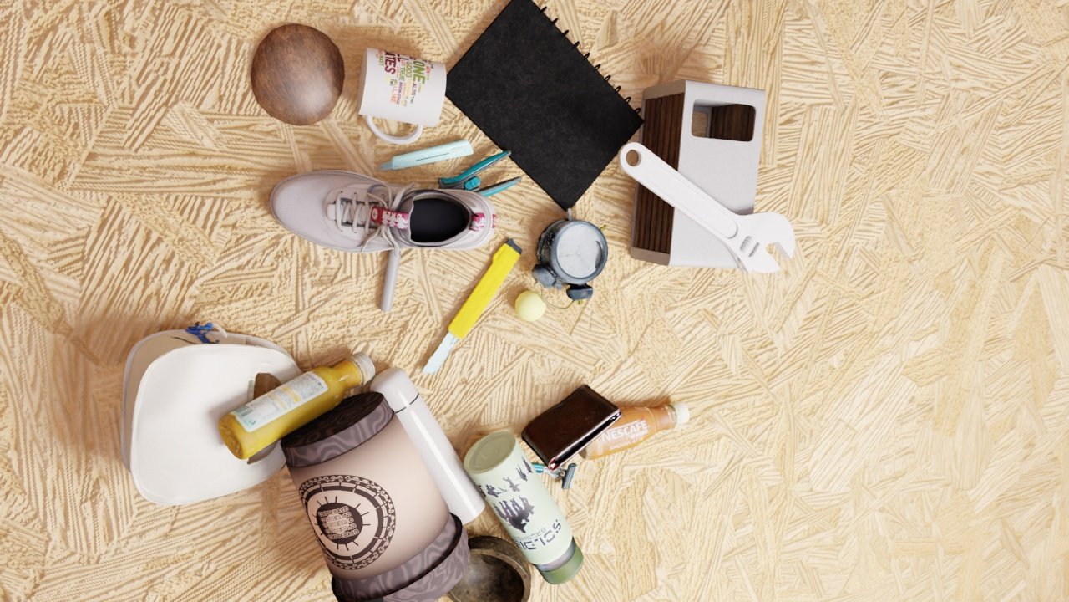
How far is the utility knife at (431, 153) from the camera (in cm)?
94.4
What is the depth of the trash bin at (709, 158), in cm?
101.1
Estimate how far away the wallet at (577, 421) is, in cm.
101.9
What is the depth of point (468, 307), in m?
0.982
